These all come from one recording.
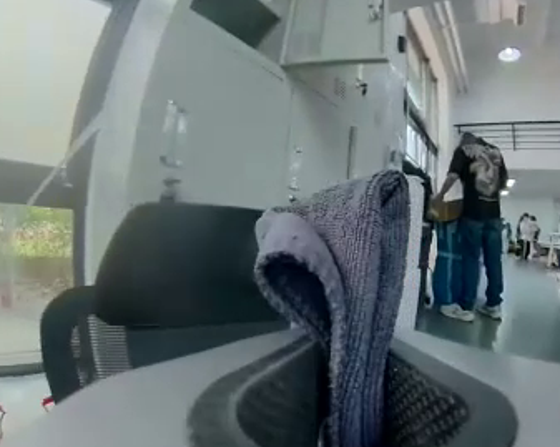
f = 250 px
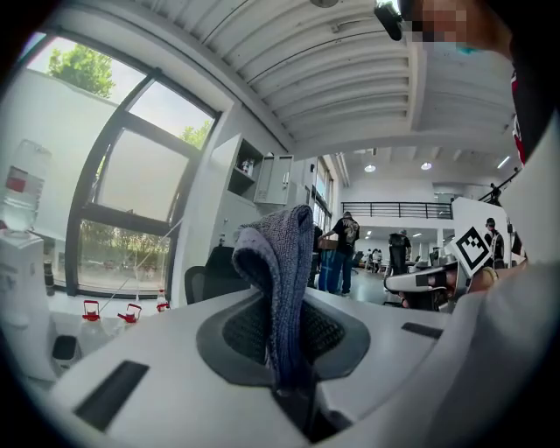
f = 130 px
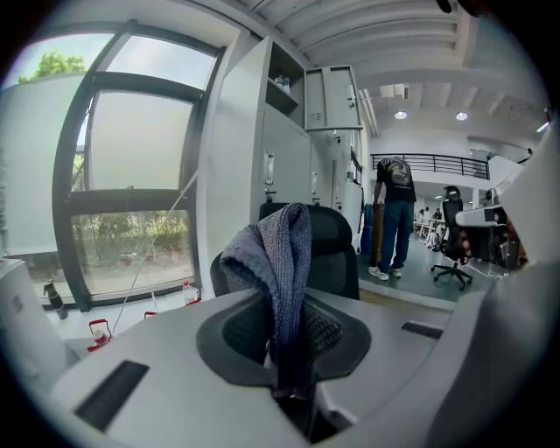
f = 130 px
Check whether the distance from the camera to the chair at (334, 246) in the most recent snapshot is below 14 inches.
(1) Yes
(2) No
2
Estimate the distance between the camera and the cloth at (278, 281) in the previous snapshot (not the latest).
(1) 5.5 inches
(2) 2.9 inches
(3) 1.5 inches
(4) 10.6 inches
2
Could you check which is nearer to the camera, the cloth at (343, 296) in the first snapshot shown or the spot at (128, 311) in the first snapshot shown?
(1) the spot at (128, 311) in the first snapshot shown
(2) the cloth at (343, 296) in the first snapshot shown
2
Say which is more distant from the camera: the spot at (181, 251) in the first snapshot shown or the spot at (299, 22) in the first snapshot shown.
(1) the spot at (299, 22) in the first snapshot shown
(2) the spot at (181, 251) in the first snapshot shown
1
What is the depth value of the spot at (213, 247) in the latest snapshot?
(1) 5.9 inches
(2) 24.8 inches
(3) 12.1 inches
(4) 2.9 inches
2
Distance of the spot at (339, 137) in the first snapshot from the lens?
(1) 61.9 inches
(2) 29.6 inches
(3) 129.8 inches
2
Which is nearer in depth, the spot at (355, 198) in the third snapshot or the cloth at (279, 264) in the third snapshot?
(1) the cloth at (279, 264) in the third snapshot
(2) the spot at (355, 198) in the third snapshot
1
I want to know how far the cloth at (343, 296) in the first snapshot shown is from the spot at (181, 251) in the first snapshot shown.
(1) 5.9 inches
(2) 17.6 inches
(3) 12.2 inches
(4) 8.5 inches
3
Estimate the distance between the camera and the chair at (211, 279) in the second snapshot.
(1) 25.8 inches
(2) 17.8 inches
1
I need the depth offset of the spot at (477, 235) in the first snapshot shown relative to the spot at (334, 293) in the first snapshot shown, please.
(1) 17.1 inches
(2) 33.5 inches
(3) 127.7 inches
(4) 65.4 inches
4
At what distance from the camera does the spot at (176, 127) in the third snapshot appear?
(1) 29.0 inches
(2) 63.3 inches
1
